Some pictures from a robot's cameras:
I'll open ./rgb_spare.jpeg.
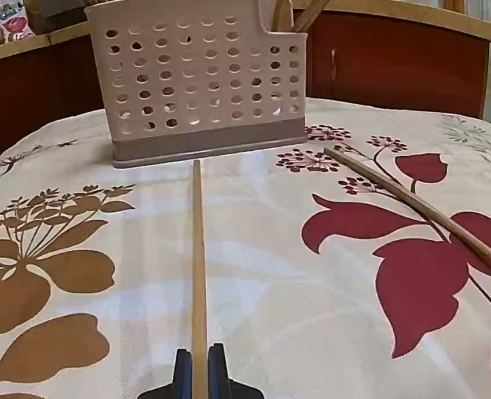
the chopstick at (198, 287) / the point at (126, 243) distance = 6.2cm
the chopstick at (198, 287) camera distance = 15.9cm
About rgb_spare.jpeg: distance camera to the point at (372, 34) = 64.8cm
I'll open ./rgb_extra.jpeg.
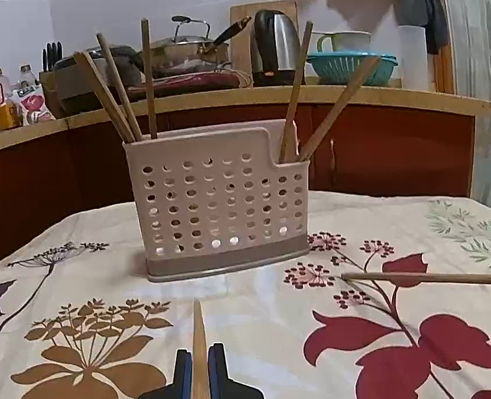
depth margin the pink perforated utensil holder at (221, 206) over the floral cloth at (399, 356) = 12.3cm
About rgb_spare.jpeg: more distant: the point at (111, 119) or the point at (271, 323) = The point at (111, 119)
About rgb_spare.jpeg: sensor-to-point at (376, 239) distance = 19.6cm
